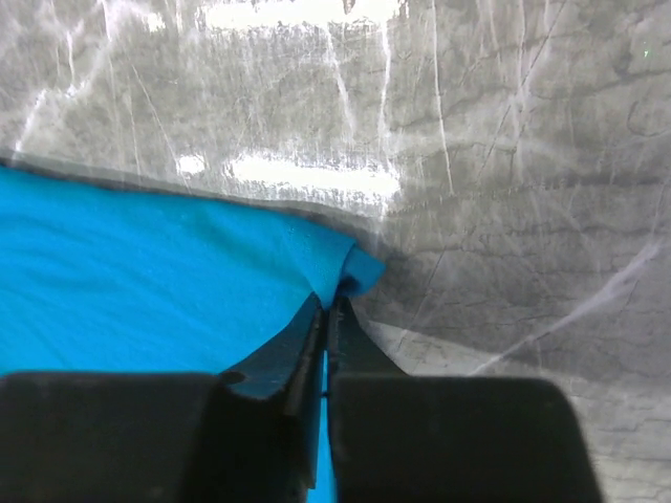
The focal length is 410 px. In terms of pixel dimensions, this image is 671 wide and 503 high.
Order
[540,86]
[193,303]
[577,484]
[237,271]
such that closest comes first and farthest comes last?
1. [577,484]
2. [540,86]
3. [237,271]
4. [193,303]

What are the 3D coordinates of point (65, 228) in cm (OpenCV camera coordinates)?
(-13.2, -1.0, 19.4)

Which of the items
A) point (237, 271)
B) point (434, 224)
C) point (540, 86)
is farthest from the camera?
point (237, 271)

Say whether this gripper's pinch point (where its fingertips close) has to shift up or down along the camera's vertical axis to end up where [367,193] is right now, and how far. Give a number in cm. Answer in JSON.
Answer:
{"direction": "up", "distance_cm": 3.5}

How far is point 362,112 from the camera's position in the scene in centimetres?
11.2

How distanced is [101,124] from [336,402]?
16.9 centimetres

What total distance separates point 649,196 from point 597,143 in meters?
0.02

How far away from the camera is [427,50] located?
0.10 m

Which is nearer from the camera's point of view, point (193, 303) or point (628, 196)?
point (628, 196)

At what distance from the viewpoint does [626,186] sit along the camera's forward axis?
9.4 centimetres

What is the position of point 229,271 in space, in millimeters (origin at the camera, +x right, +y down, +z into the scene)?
(-46, 9, 165)

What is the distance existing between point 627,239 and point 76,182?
8.24 inches

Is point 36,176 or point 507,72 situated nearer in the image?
point 507,72

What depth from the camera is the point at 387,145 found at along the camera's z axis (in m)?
0.11

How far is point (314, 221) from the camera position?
5.43 inches

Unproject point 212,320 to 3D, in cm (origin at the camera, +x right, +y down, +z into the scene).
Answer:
(-5.9, 3.2, 18.5)

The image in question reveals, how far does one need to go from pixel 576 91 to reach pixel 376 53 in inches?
1.85

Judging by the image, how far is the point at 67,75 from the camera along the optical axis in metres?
0.15

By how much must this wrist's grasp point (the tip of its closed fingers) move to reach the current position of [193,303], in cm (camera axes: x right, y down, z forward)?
(-6.2, 0.6, 3.5)

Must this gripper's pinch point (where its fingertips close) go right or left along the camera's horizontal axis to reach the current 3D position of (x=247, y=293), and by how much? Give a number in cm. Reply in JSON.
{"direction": "left", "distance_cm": 3.3}

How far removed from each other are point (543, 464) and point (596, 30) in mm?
88

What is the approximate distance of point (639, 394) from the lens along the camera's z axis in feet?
0.39

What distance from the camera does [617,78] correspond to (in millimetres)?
85

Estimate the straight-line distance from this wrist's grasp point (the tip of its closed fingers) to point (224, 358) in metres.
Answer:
0.08

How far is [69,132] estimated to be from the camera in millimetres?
170

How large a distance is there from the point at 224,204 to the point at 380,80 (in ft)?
0.24

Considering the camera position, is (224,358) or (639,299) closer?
(639,299)
